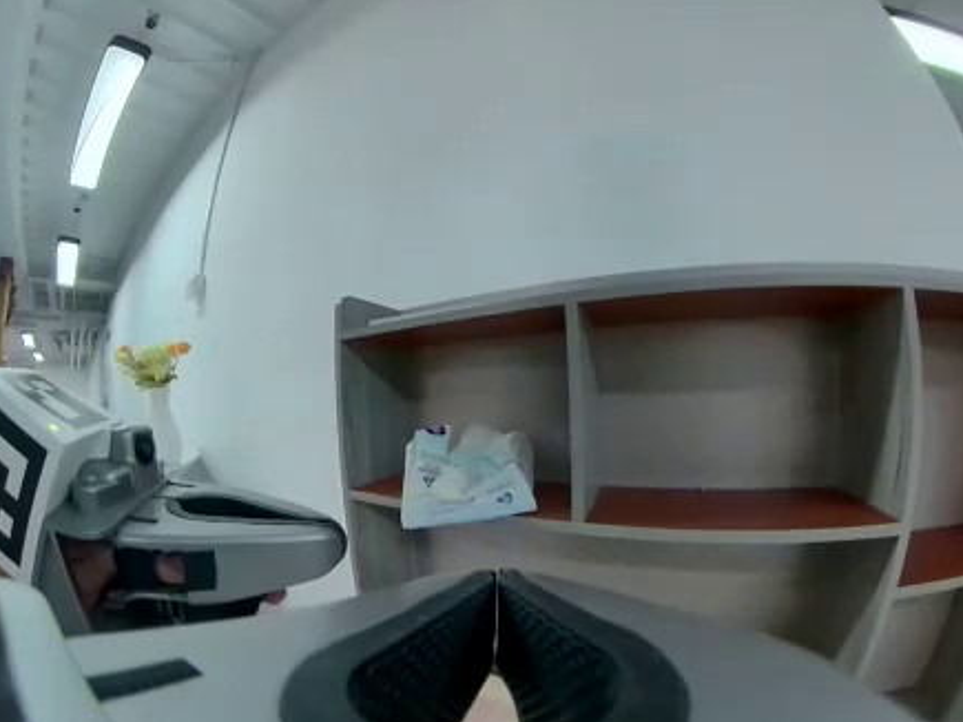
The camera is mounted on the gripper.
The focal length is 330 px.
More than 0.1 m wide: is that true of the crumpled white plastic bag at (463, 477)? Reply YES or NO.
YES
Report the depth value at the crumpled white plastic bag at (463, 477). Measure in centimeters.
Maybe 34.1 cm.
